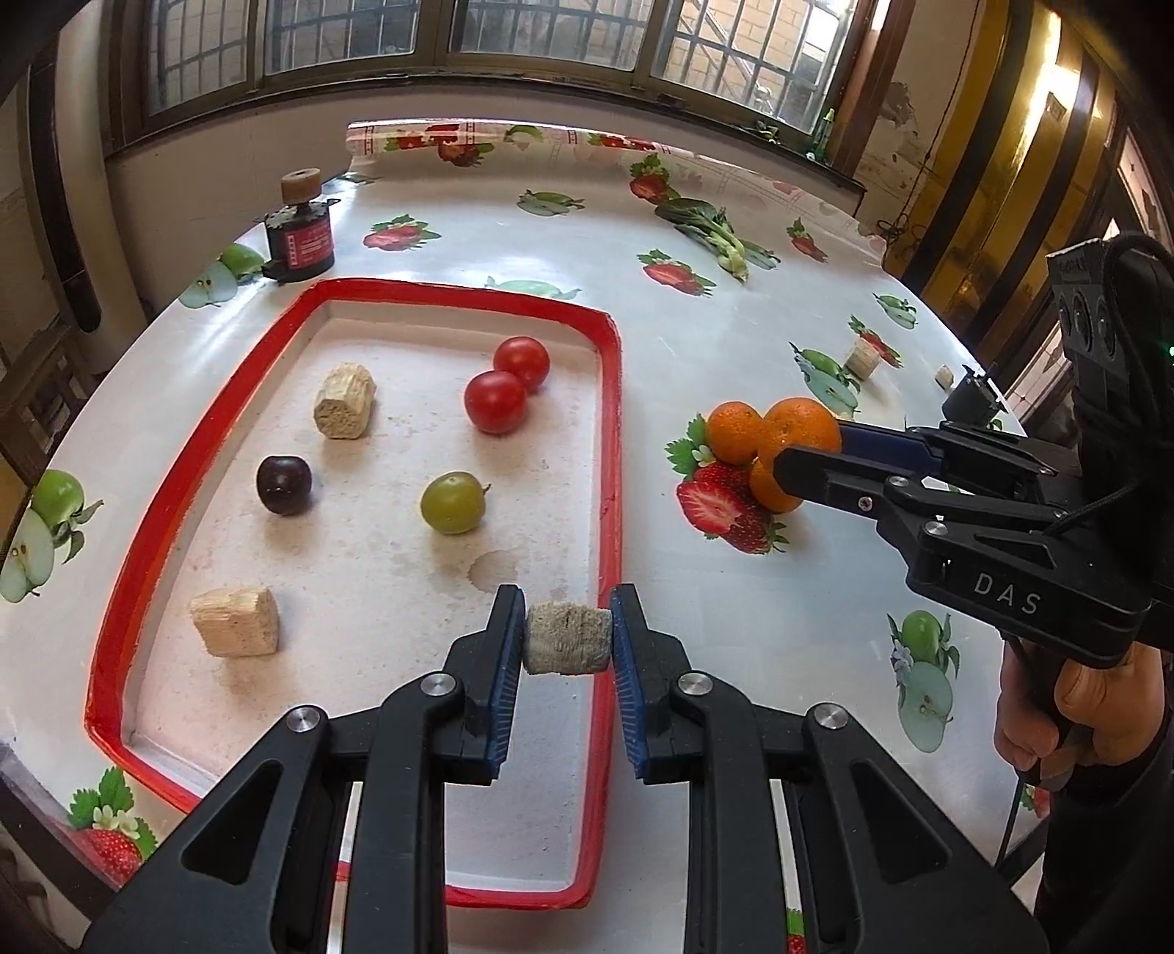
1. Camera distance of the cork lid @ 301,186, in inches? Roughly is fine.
10in
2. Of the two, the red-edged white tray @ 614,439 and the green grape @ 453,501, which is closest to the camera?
the green grape
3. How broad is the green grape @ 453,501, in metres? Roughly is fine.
0.03m
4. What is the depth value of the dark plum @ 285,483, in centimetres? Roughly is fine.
17cm
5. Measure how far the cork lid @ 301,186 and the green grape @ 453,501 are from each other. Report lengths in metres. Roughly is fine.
0.29m
